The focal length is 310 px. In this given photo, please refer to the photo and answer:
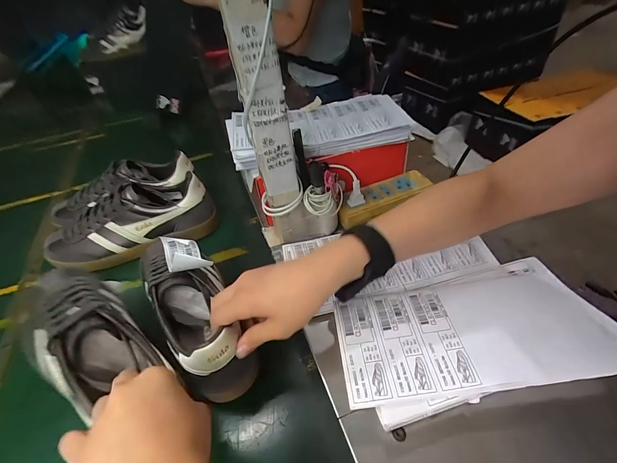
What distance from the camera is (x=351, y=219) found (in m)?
0.45

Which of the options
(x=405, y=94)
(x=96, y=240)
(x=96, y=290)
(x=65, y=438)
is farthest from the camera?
(x=405, y=94)

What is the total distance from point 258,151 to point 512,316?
1.068ft

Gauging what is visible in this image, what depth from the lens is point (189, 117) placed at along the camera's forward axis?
2.938ft

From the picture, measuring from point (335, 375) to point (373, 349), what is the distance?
50 millimetres

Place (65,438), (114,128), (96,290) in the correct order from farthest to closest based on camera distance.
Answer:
1. (114,128)
2. (96,290)
3. (65,438)

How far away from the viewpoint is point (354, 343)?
1.059ft

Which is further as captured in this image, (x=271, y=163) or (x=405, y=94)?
(x=405, y=94)

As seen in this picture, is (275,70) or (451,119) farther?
(451,119)

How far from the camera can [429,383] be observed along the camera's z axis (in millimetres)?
284

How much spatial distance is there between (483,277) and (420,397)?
17.4cm

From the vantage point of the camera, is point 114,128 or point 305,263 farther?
point 114,128

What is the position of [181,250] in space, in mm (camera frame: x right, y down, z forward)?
(-163, 25, 397)

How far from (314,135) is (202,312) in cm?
28.4

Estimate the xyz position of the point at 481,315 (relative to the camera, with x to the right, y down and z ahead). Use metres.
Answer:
(0.182, 0.088, 0.326)

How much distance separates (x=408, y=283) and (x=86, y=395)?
0.35 m

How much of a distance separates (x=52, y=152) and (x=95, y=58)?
0.41m

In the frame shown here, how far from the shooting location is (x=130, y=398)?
0.21m

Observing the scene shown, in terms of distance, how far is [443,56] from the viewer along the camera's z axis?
5.695 feet

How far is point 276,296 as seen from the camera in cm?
28.1

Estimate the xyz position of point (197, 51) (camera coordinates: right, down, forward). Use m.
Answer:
(-0.432, -0.702, 1.211)

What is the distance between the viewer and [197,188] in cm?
49.5

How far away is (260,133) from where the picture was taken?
1.125ft
